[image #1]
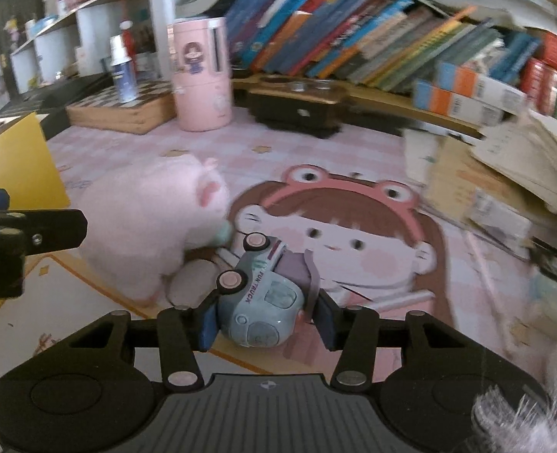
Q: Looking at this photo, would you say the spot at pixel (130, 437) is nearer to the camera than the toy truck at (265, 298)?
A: Yes.
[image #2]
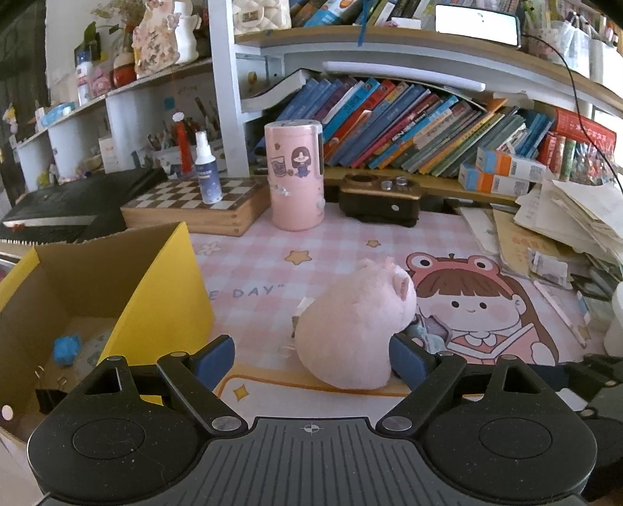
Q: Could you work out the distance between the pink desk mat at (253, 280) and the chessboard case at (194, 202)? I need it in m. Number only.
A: 0.203
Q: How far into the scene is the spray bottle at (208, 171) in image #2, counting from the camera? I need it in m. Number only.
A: 0.410
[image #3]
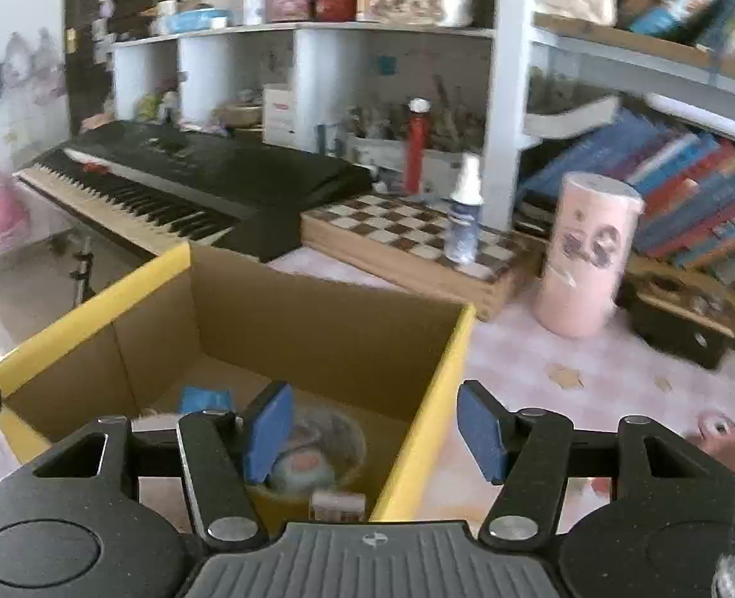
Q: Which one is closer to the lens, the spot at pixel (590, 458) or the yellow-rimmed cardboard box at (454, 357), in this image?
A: spot at pixel (590, 458)
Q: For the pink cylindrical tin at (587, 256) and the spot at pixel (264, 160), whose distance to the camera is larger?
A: spot at pixel (264, 160)
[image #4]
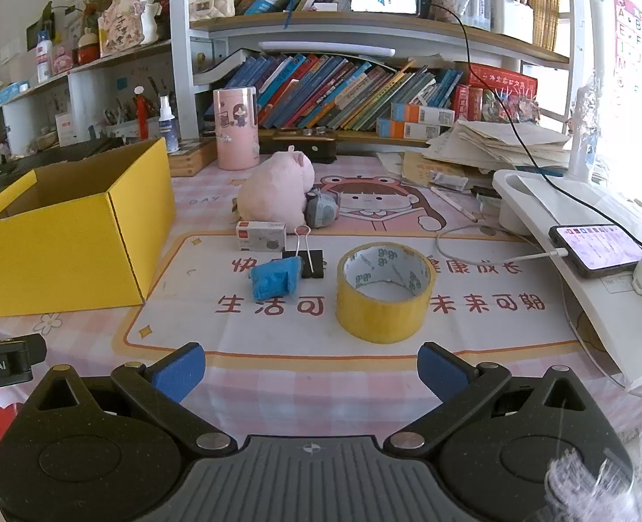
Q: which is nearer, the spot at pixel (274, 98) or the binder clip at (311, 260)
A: binder clip at (311, 260)
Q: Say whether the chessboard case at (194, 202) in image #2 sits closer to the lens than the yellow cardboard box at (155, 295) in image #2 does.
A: No.
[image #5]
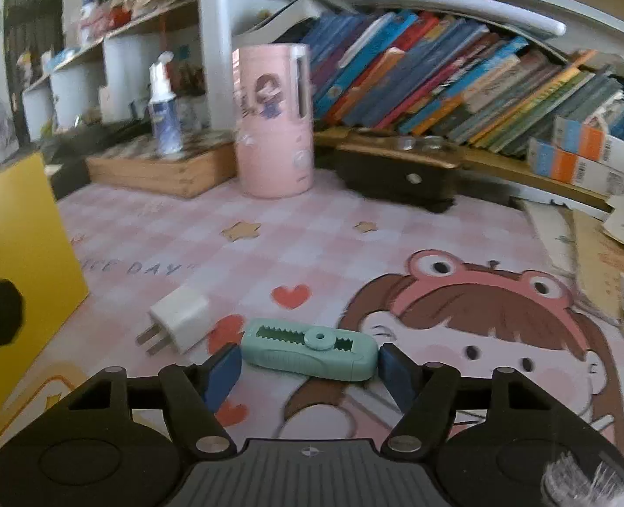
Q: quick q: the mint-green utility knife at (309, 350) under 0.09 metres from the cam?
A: No.
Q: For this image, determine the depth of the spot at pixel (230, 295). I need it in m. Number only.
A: 0.213
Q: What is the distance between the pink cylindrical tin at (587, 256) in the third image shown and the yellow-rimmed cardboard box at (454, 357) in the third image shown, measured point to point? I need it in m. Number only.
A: 0.246
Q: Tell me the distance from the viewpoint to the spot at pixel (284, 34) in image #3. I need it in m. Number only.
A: 1.047
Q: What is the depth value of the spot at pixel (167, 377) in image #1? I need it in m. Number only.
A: 0.055
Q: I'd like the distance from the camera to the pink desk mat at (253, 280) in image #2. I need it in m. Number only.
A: 0.355
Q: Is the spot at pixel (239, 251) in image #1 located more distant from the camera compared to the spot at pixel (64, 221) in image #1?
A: Yes.
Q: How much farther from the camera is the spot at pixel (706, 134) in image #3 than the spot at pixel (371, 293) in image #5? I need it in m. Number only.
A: 0.255
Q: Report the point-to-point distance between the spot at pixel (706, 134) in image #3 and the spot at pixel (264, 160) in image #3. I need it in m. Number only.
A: 0.693
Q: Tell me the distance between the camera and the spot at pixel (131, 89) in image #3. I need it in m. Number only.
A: 1.211
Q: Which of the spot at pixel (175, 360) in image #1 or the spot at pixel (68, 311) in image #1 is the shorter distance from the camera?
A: spot at pixel (175, 360) in image #1
